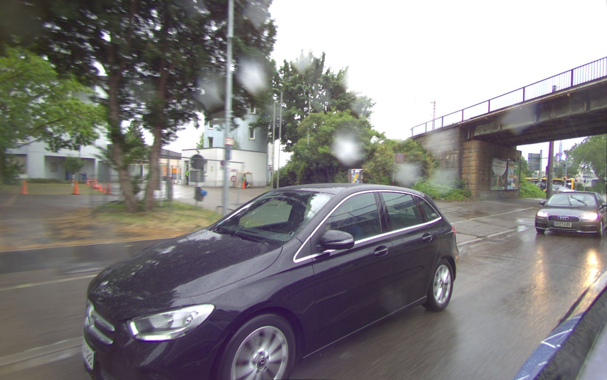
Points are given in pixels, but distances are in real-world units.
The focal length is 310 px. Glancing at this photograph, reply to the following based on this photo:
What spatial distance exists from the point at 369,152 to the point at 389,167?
5.07ft

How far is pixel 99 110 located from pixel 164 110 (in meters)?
1.82

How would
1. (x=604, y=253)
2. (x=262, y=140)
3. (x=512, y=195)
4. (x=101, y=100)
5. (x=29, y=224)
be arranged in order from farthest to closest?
(x=262, y=140), (x=512, y=195), (x=101, y=100), (x=29, y=224), (x=604, y=253)

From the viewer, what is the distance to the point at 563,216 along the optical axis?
997 centimetres

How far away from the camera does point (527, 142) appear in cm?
3064

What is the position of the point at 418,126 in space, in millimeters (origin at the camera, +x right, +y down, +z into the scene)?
(13633, -6586, 36053)

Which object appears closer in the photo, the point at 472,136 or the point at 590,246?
the point at 590,246

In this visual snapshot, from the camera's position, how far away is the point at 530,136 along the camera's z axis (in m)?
29.5

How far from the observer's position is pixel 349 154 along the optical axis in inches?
777

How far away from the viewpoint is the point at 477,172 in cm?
2487

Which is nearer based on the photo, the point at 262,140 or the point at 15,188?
the point at 15,188

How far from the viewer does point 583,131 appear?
24794 millimetres

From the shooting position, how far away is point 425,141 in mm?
32508

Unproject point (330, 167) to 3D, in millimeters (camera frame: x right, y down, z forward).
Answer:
(2057, -1200, 21077)

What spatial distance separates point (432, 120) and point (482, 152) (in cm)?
782

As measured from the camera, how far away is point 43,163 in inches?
1333

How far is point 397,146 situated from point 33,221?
20.3 m

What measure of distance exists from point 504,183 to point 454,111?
7649 mm

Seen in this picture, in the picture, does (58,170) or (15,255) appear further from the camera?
(58,170)

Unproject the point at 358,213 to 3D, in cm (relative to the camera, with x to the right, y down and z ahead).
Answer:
(67, 29, 354)

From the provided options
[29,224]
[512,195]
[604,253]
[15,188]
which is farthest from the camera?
[512,195]

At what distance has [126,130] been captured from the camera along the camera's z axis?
944cm

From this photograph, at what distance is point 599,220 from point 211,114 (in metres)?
12.2
